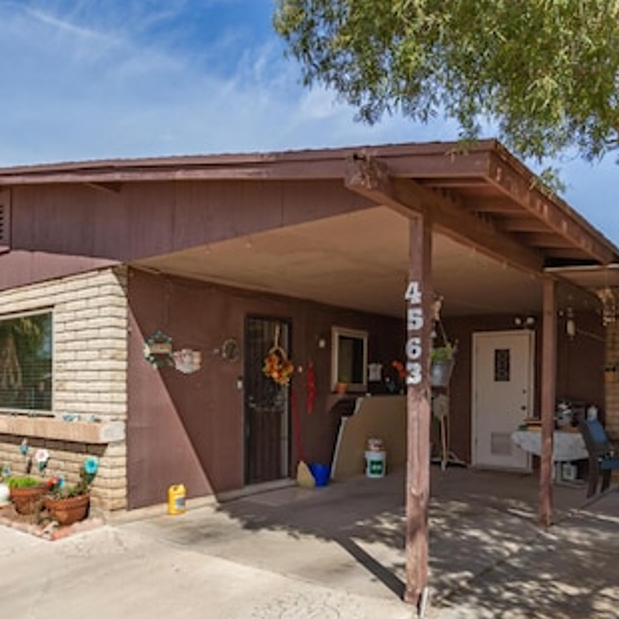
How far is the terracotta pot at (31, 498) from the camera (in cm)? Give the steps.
Edge pixels: (10, 490), (49, 490)
Real size: about 39.0 cm
Size in pixels = 49 - 10 = 39 px
Focal length: about 580 px
Distance = focal length * real size / size in pixels = 580 * 39.0 / 39 = 580.0 cm
